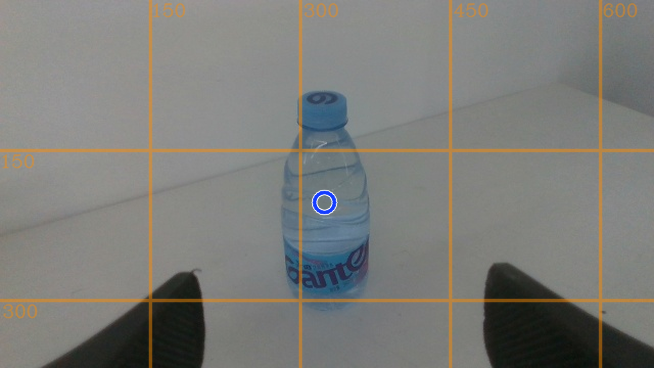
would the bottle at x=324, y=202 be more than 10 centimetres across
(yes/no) no
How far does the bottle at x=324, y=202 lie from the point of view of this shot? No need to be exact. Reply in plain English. The distance from the camera to the bottle at x=324, y=202 is 30 centimetres.
